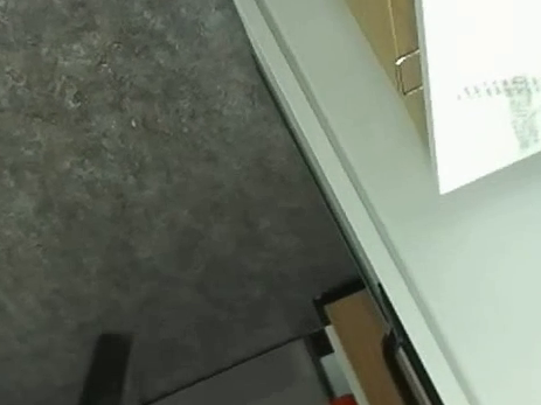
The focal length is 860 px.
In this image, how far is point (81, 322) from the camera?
11.350 feet

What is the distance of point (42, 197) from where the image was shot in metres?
2.671

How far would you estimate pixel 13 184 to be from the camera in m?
2.557

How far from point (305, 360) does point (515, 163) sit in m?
2.935

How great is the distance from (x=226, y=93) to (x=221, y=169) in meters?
0.390

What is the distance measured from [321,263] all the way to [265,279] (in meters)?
0.265

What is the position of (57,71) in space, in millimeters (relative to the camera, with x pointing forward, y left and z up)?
(2237, 562, 344)

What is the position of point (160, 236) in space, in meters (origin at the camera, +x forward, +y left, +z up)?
(3.137, 0.409, -0.126)

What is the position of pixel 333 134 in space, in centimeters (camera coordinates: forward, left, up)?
(181.8, -12.8, 14.0)

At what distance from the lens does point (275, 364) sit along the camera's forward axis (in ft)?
14.643

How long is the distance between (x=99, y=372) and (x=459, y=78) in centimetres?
122.0

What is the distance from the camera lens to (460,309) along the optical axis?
5.166 ft

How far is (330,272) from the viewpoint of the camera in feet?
12.951

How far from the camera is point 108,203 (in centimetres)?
284.1

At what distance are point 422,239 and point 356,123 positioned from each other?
302 millimetres

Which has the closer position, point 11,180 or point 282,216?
point 11,180

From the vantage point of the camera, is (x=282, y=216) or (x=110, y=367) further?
(x=282, y=216)

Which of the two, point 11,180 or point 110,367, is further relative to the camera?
point 11,180

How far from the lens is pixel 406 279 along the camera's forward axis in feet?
5.357

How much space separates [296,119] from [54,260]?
4.685ft

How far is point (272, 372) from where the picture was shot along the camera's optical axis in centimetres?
445.0

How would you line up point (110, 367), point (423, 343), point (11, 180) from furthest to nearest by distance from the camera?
point (11, 180)
point (423, 343)
point (110, 367)

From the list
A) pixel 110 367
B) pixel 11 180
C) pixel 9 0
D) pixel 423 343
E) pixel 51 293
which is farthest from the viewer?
pixel 51 293
